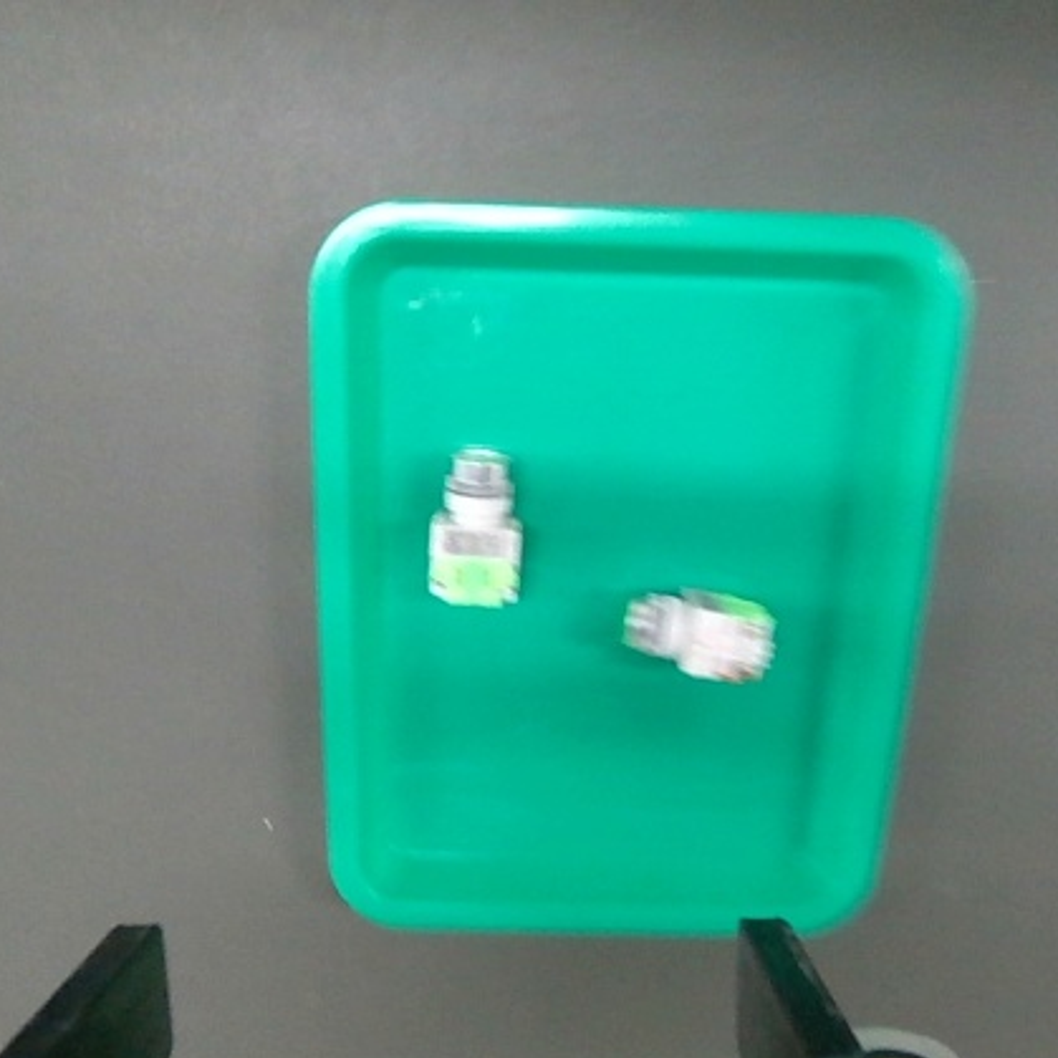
**I want to know how far the green tray at x=372, y=503 is from the camera.**
The z-distance from the camera to the green tray at x=372, y=503 is 0.434 metres.

**Would a ruler show the green tray at x=372, y=503 as wider than 0.13 metres? (yes/no)**
yes

